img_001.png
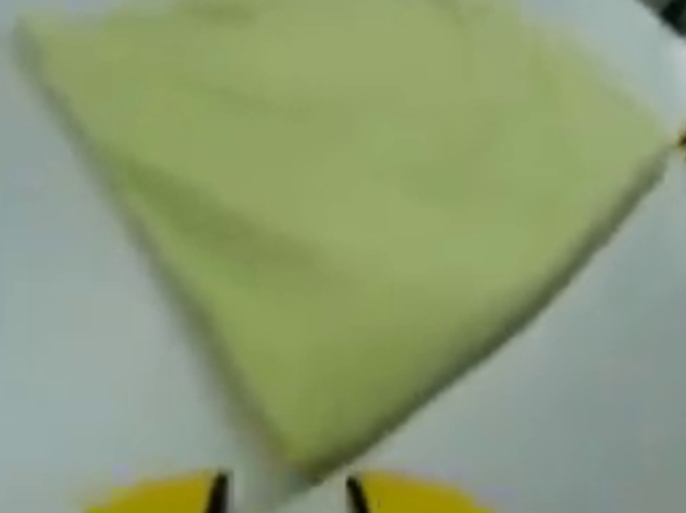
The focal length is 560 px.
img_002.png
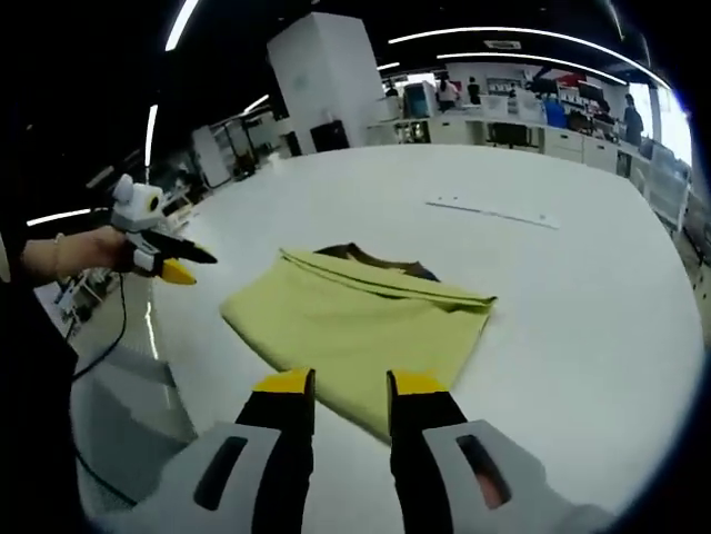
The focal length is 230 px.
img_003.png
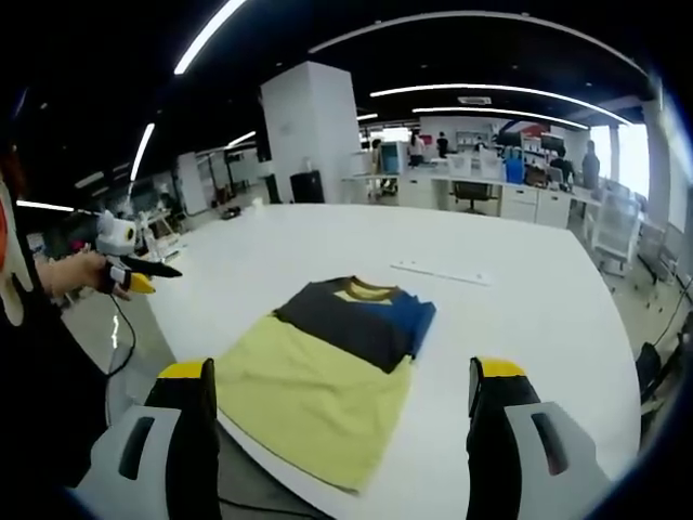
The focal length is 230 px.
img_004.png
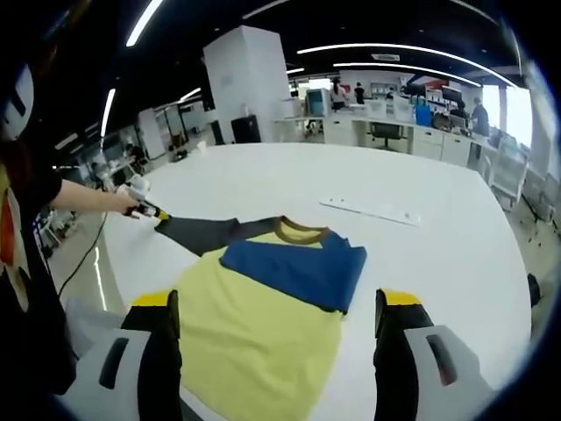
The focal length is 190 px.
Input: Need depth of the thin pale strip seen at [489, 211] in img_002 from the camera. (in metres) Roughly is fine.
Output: 0.40
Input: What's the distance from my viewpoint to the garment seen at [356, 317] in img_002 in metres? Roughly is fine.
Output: 0.28
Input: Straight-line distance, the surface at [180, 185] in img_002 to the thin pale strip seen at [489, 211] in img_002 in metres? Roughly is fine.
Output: 6.17
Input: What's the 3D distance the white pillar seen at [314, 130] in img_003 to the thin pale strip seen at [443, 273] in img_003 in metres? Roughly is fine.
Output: 2.82
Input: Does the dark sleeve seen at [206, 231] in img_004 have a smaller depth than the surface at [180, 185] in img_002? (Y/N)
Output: Y
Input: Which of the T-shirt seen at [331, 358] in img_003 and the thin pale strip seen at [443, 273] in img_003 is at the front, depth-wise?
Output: T-shirt
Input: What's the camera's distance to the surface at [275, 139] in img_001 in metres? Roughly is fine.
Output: 0.22
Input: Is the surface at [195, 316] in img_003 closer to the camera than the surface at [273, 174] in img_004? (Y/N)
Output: Y
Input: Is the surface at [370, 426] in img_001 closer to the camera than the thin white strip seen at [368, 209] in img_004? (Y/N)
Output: Y
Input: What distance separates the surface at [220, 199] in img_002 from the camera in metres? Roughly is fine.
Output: 1.20
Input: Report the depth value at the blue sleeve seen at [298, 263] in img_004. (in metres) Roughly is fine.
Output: 0.36
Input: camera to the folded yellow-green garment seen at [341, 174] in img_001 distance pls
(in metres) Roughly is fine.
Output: 0.22
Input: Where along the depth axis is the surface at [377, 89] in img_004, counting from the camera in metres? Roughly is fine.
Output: 4.94
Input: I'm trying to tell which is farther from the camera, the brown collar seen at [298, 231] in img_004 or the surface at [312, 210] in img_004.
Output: surface at [312, 210] in img_004
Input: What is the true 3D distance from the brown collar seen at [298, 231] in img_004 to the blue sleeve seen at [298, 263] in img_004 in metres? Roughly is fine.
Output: 0.10
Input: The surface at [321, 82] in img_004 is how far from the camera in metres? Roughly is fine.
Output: 4.10
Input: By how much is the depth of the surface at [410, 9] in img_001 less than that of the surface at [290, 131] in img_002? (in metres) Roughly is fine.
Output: 2.85
